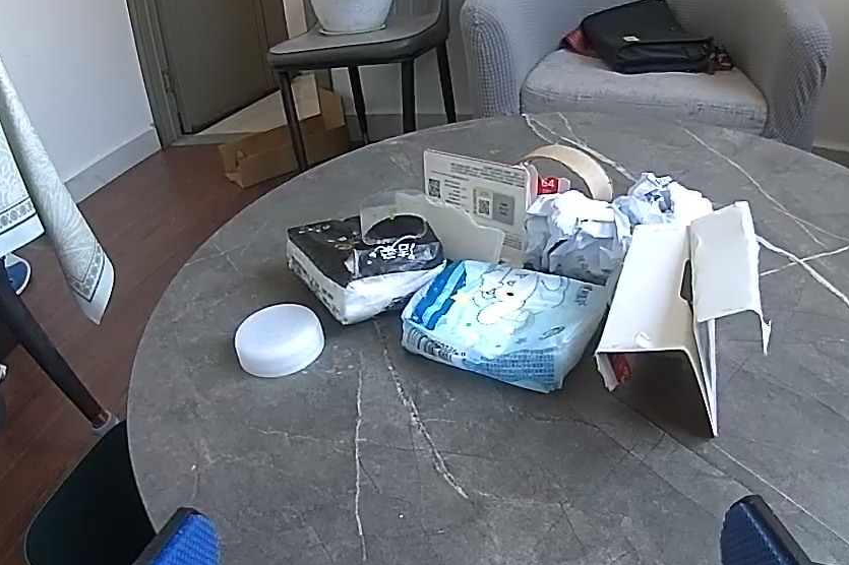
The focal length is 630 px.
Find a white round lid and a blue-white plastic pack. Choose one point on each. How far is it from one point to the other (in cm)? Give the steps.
White round lid: at (280, 339), depth ≈ 25.8 cm
Blue-white plastic pack: at (511, 325), depth ≈ 25.2 cm
Offset in the image plane ≈ 9.8 cm
Depth offset = 25.8 − 25.2 = 0.6 cm
Distance = √(offset in the image plane² + depth offset²) = √(9.8² + 0.6²) = 9.8 cm
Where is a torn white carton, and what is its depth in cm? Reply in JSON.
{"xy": [648, 316], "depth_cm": 20.8}
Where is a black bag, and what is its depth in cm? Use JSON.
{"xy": [642, 37], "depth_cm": 123.0}
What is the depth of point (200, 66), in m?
2.335
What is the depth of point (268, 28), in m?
2.640
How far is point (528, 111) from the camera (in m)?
1.158
